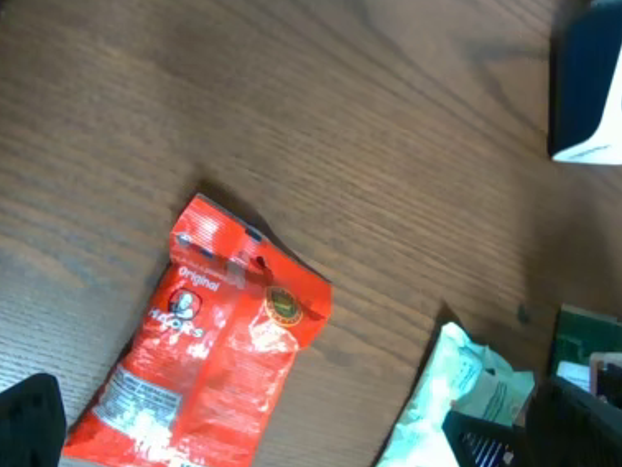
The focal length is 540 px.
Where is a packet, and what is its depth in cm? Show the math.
Position in the image: (173, 423)
Edges: (141, 329), (276, 396)
Apparent size = sqrt((276 - 141)^2 + (396 - 329)^2) = 151 px
Real size: about 8.9 cm
Depth = focal length * real size / apparent size = 540 * 8.9 / 151 = 31.8 cm
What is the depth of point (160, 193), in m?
0.330
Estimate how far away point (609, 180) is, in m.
0.441
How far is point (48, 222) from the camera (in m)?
0.310
